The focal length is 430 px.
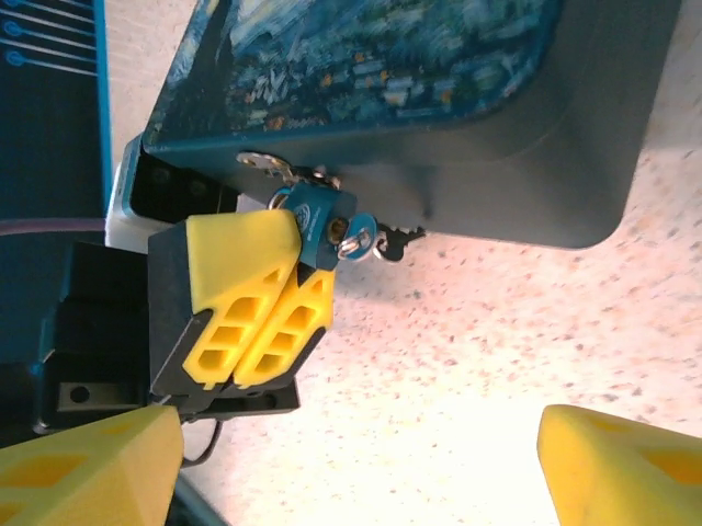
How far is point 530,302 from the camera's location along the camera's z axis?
18.4cm

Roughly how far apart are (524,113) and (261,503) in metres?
0.38

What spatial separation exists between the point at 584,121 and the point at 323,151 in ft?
0.20

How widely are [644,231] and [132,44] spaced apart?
0.56 m

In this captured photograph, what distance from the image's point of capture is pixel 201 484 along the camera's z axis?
1.481 ft

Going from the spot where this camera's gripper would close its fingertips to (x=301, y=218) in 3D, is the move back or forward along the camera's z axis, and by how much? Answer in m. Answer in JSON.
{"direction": "forward", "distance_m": 0.040}

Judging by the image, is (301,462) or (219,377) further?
(301,462)

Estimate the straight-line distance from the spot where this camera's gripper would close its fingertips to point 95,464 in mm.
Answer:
49

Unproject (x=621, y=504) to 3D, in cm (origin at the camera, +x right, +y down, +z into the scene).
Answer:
(4.2, 3.7, 6.6)

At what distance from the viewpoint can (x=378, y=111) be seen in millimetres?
89

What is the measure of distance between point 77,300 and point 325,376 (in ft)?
0.55

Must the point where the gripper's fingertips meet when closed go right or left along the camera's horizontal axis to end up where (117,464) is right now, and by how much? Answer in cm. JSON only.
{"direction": "left", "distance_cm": 4.1}

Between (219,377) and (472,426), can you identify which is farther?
(472,426)

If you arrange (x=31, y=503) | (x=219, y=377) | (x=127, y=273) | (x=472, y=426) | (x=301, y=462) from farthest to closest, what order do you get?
(x=301, y=462) > (x=472, y=426) > (x=127, y=273) > (x=219, y=377) > (x=31, y=503)

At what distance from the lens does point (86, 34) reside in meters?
0.61

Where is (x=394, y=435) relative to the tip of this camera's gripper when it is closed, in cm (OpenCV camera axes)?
(2.3, 6.2, 15.4)

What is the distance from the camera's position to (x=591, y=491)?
0.241ft

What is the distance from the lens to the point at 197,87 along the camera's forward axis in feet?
0.52

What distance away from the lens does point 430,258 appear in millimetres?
219

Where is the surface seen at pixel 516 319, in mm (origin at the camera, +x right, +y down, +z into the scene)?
(72, 23, 189)

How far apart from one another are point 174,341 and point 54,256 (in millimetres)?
616

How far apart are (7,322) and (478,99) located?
2.382 feet

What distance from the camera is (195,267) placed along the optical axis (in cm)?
13.1

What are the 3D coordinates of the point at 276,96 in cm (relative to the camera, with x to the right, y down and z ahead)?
(-2.1, -4.8, 11.9)

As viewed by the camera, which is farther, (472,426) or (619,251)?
(472,426)

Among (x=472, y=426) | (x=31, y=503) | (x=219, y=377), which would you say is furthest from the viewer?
(x=472, y=426)

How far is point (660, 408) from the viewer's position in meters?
0.15
